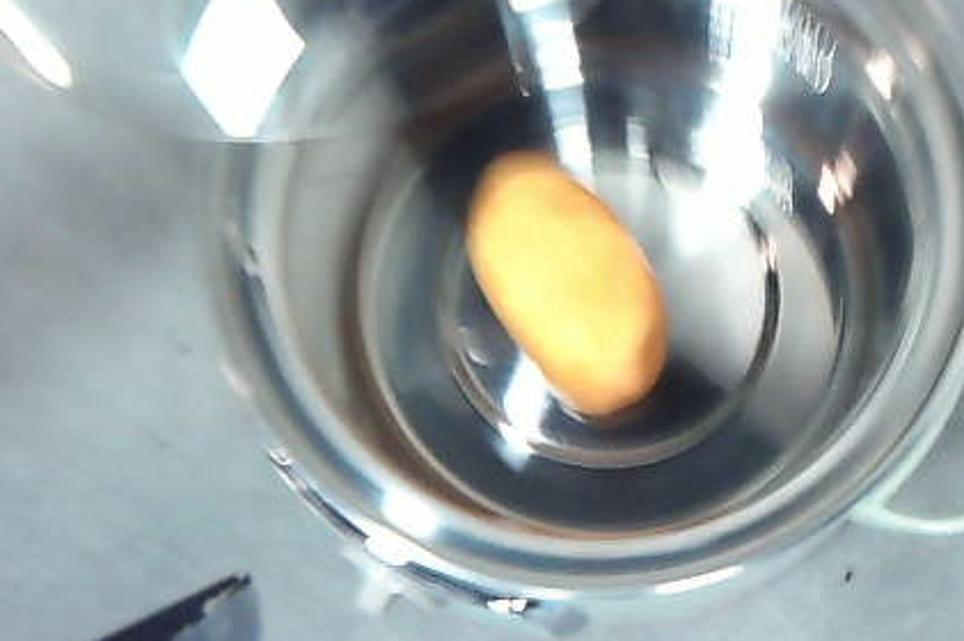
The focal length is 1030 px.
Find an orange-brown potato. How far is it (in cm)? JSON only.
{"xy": [566, 291], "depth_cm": 33.9}
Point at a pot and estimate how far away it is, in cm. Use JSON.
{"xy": [939, 271], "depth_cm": 31.8}
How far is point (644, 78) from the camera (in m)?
0.408
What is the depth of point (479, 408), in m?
0.402
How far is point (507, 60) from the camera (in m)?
0.397
